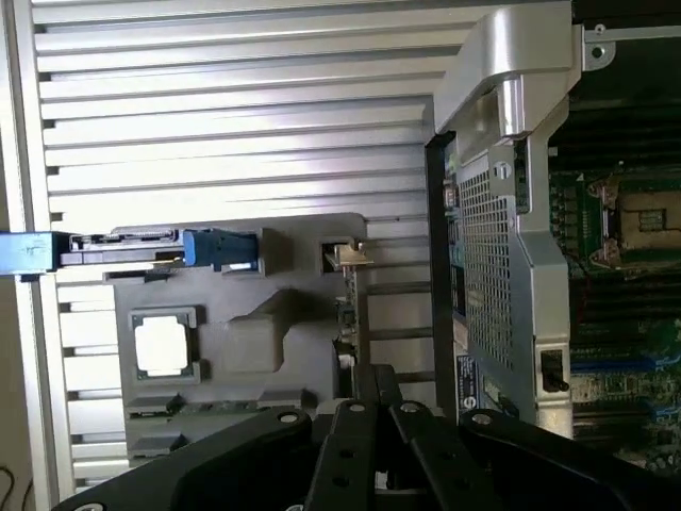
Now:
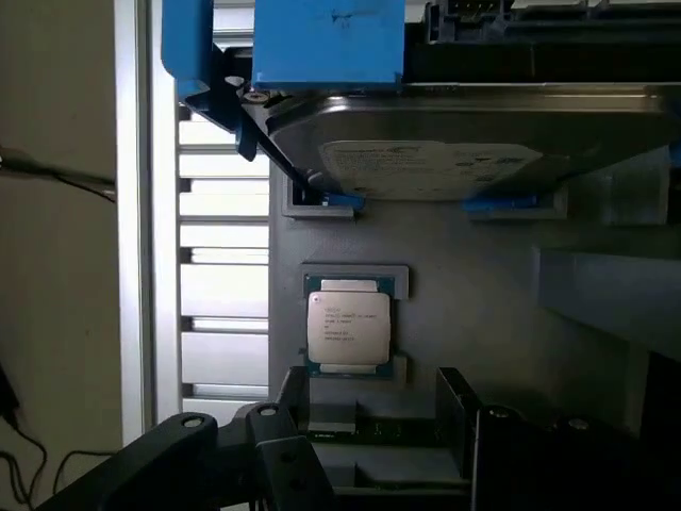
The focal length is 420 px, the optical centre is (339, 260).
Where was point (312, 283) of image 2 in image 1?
[137, 321]
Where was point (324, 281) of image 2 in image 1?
[144, 319]
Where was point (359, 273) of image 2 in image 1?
[166, 312]
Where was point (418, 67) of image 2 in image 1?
[63, 261]
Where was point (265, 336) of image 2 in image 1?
[118, 356]
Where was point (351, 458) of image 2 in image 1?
[176, 429]
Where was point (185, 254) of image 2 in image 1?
[64, 306]
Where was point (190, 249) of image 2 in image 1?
[67, 303]
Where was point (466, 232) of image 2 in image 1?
[234, 282]
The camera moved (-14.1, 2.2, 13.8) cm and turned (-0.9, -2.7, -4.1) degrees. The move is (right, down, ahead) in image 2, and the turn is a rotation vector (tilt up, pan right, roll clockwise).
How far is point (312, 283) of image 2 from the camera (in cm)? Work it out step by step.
Match in image 1: (137, 321)
Lens distortion: small
Corrected for the turn = (137, 321) rotated by (0.9, 2.7, 4.1) degrees = (158, 300)
Disparity in x = 158 - 312 = -154 px
Pixels from centre = 158 - 339 = -181 px
Depth = (focal length · move right - pixels from centre · move ahead) / disparity = (420 · (-14.1) - (-181) · 13.8) / (-154) = (-5922 - (-2497.8)) / (-154) = -3424.2 / (-154) = 22.2 cm
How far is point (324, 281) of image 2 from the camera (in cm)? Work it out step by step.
Match in image 1: (144, 319)
Lens distortion: small
Corrected for the turn = (144, 319) rotated by (0.9, 2.7, 4.1) degrees = (165, 298)
Disparity in x = 165 - 324 = -159 px
Pixels from centre = 165 - 339 = -174 px
Depth = (focal length · move right - pixels from centre · move ahead) / disparity = (420 · (-14.1) - (-174) · 13.8) / (-159) = (-5922 - (-2401.2)) / (-159) = -3520.8 / (-159) = 22.1 cm
